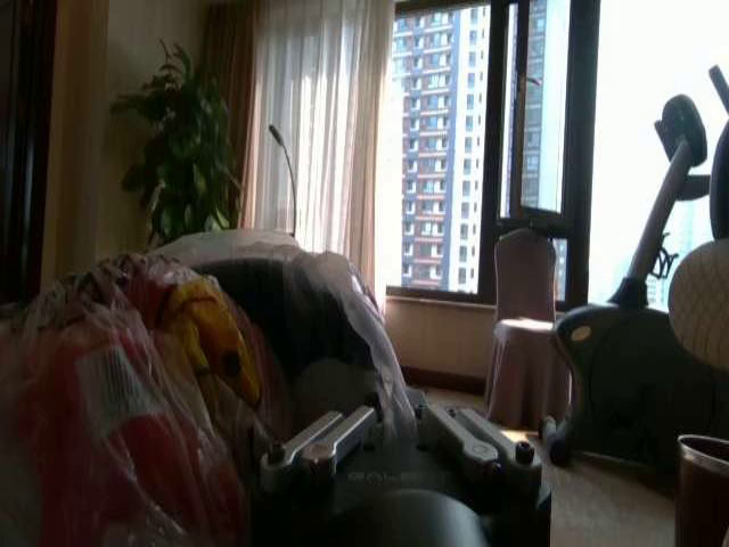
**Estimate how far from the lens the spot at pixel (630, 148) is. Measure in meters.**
~2.475 m

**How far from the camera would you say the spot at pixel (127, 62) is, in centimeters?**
~253.4 cm

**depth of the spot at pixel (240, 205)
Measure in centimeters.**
~285.9 cm

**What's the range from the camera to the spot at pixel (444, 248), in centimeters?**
~284.1 cm

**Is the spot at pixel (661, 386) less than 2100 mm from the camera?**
yes

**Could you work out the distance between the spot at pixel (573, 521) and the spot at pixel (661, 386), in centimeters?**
~74.7 cm

